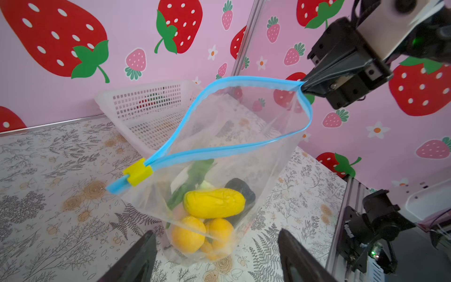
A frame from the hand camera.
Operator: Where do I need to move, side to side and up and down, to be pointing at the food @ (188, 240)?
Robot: 0.045 meters left, then 0.141 meters down
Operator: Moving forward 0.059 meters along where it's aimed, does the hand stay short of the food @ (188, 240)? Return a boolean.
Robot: true
